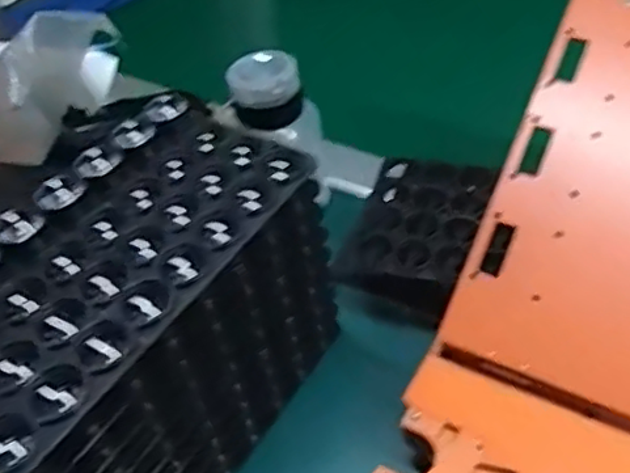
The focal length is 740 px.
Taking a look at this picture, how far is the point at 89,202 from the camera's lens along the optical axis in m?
0.349

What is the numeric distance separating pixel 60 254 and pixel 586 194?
0.261 metres

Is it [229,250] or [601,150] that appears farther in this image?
[601,150]

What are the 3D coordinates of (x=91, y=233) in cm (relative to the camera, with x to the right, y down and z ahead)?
(-10.1, -0.2, 34.7)

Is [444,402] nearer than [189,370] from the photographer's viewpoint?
No

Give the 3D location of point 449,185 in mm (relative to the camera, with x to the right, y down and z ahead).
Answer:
(86, -32, 461)

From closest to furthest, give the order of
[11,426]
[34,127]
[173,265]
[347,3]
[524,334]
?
[11,426]
[173,265]
[524,334]
[34,127]
[347,3]

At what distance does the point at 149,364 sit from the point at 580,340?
20.5 centimetres

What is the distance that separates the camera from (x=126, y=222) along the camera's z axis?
1.137 ft

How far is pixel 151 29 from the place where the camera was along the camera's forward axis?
81.1 cm

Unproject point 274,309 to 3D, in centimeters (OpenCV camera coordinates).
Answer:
(-2.0, 3.7, 38.6)

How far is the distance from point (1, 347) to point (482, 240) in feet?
0.774

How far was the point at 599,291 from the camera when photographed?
0.366 metres

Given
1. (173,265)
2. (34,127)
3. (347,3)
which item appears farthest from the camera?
(347,3)

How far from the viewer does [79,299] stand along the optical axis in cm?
31.8

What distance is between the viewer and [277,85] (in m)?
0.455

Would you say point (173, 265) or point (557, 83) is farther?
point (557, 83)

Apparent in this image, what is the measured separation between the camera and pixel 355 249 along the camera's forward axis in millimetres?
451

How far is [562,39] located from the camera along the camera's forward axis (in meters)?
0.413

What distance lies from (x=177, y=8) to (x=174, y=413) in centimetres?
60.2

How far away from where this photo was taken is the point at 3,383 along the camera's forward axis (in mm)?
293

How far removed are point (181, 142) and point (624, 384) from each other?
0.248 m

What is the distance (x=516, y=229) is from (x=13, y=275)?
243mm
